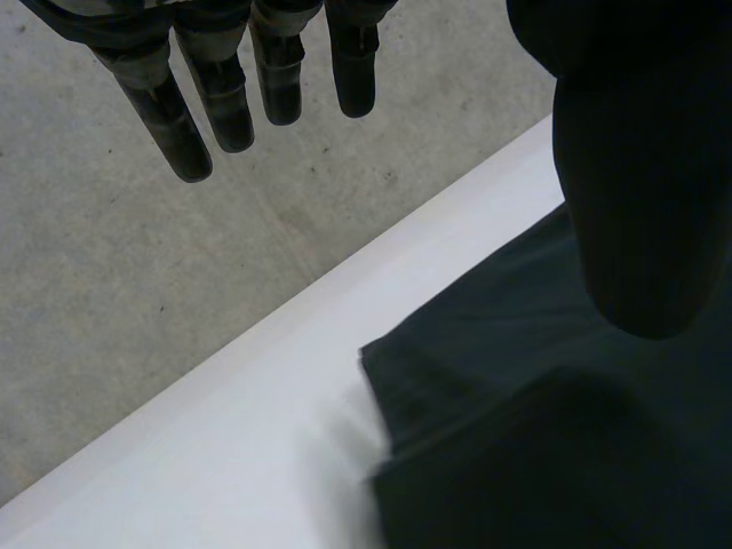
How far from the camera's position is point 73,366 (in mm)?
592

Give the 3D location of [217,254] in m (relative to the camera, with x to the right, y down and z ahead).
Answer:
(-0.217, -0.035, 0.651)

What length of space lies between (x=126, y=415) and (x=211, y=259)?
0.802 ft

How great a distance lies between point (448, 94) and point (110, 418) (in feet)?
2.395

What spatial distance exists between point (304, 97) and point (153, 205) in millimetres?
275

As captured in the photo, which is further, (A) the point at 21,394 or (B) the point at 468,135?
(B) the point at 468,135

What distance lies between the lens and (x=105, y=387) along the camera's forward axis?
605mm

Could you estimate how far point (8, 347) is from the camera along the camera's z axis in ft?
1.860

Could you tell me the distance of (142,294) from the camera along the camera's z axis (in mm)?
619

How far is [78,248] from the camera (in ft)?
1.937

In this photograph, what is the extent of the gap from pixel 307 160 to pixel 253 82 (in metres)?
0.134

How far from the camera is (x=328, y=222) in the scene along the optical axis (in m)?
0.708

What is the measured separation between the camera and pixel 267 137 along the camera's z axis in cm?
67.2

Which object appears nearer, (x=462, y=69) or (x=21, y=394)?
(x=21, y=394)

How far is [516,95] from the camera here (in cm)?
82.7

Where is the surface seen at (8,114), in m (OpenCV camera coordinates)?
(-0.451, -0.206, 0.561)

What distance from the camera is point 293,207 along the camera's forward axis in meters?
0.689

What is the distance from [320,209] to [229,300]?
0.196 meters

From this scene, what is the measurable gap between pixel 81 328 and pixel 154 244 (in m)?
0.146

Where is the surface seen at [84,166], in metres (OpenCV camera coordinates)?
(-0.375, -0.148, 0.590)
